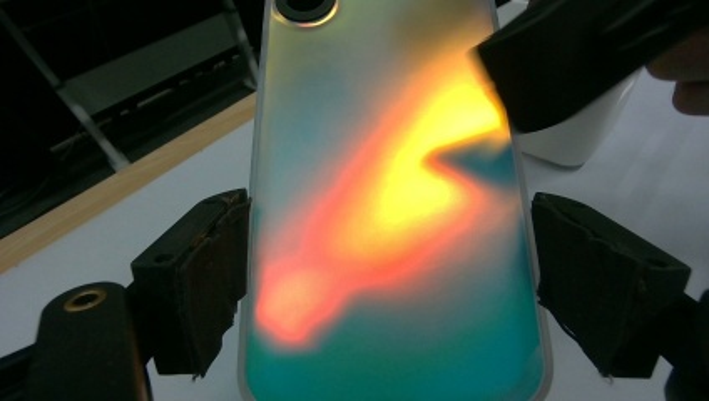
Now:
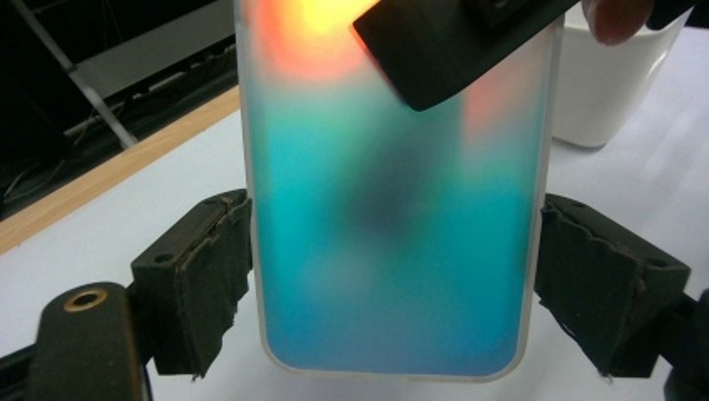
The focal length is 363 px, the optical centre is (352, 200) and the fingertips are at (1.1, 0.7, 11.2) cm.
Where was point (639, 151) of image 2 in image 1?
[616, 169]
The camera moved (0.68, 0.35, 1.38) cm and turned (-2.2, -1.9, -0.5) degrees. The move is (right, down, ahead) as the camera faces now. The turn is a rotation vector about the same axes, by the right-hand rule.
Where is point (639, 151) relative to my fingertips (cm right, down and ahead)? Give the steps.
Match in image 1: (616, 169)
Lens distortion: small
Without the rotation = (616, 169) rotated by (2.2, 1.9, 0.5) degrees = (636, 156)
Disparity in y = 156 - 151 = 5 px, too small to triangulate
Depth by eye ≈ 27.3 cm
Right of the camera ≈ 21.8 cm
Down from the camera ≈ -3.7 cm
Offset = (right, down, depth) - fingertips = (21.8, -3.7, 27.3) - (1.1, 0.7, 11.2) = (20.7, -4.4, 16.1) cm
Between the fingers? no
